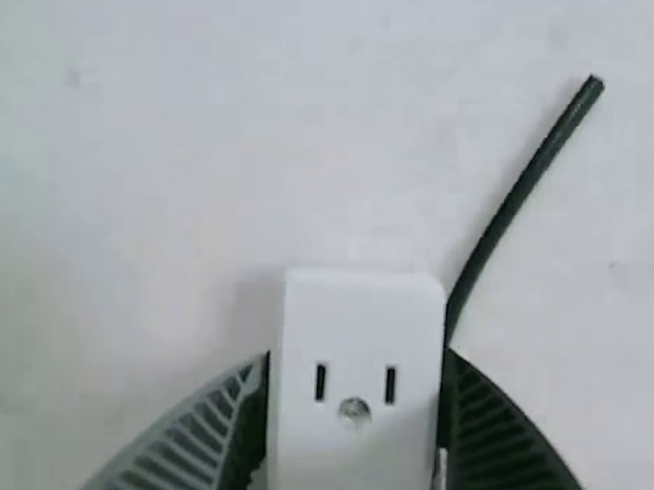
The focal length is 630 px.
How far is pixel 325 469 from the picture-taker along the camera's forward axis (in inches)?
4.27

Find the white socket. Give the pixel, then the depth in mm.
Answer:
(353, 460), 109 mm

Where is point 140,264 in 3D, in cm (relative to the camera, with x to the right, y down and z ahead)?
(-4.1, 0.4, 13.8)

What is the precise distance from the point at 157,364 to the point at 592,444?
9.4 cm

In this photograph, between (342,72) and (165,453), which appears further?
(342,72)

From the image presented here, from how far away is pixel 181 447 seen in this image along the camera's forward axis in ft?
0.32

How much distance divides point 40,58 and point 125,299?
55mm

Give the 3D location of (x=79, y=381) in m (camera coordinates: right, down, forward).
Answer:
(-0.056, 0.031, 0.142)

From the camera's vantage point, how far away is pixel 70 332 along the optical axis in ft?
0.46

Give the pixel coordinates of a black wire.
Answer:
(520, 192)

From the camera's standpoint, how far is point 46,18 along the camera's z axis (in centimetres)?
13.4

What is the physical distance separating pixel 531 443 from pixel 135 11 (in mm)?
113

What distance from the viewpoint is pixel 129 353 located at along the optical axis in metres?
0.14

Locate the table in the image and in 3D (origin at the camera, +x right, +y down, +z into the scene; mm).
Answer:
[90, 135], at (-51, -24, 136)

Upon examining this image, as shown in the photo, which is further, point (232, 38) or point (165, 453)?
point (232, 38)

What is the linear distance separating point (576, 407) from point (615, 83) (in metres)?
0.07

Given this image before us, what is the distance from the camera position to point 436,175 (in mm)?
131

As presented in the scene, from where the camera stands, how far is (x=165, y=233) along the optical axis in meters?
0.14

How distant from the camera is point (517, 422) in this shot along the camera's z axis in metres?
0.10

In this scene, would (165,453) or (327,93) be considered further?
(327,93)
